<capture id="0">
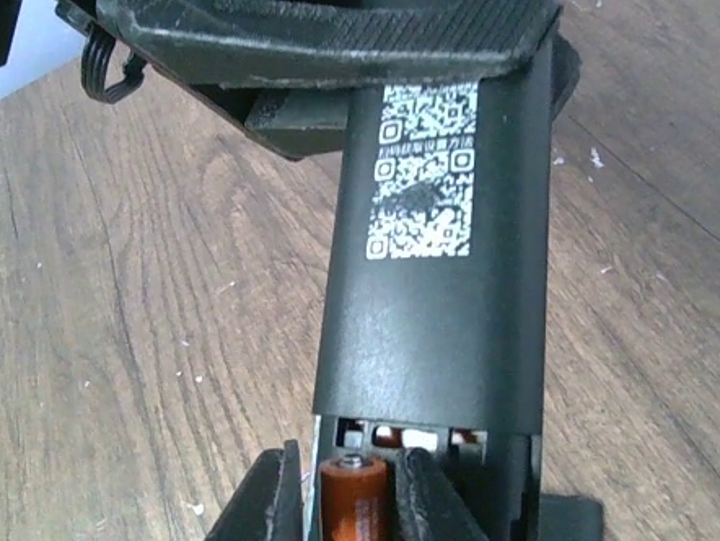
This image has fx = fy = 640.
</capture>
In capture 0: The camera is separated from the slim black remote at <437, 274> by 10.3 cm.
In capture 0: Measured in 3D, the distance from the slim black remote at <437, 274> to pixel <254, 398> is 24.3 cm.
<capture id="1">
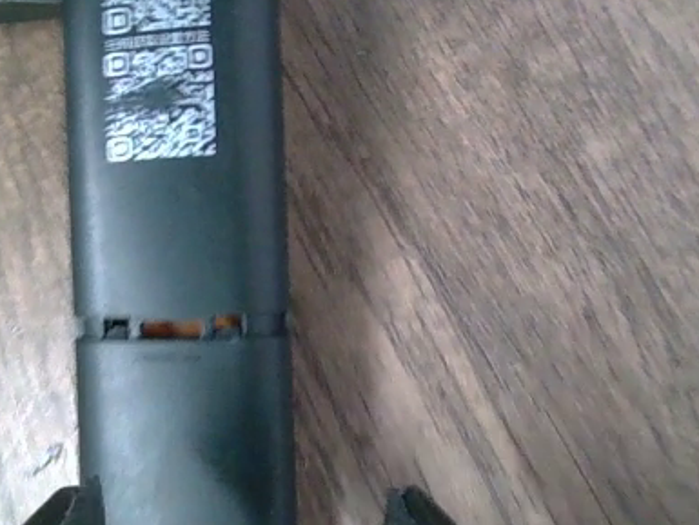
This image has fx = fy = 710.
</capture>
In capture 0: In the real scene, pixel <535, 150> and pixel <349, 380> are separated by 4.9 cm, point to point.
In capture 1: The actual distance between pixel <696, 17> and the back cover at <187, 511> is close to 12.7 cm.
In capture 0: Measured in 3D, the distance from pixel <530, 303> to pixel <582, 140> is 28.6 cm.
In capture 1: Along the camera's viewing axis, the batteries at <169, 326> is 11.8 cm out.
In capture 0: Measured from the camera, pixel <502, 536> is 9.1 cm away.
